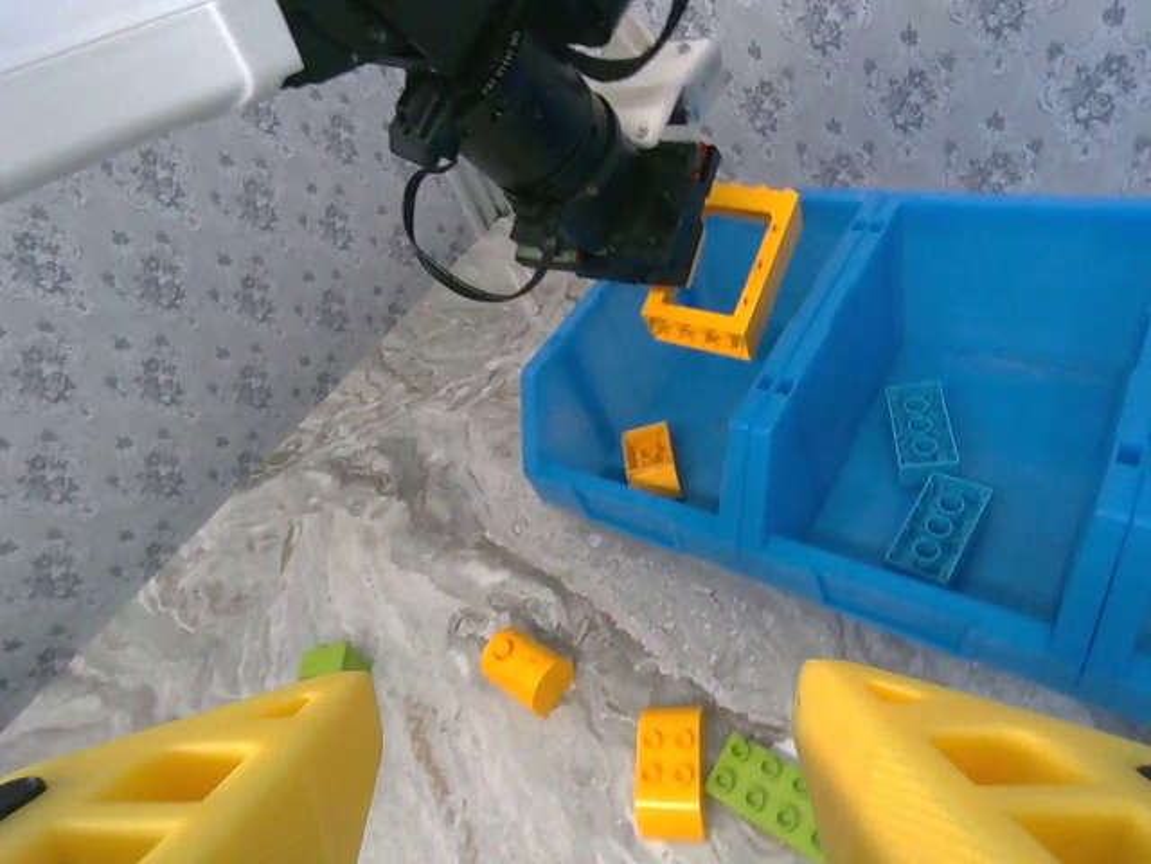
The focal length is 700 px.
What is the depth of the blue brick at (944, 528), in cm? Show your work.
True size ≈ 3.4 cm
Endpoints: (913, 513), (972, 543)
Size in the image = √((972 - 913)² + (543 - 513)²) = 66 px
Depth = focal length × true size / size in the image = 700 × 3.4 / 66 = 36.1 cm
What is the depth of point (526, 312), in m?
0.67
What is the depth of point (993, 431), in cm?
41.9
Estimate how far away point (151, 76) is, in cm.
18.6
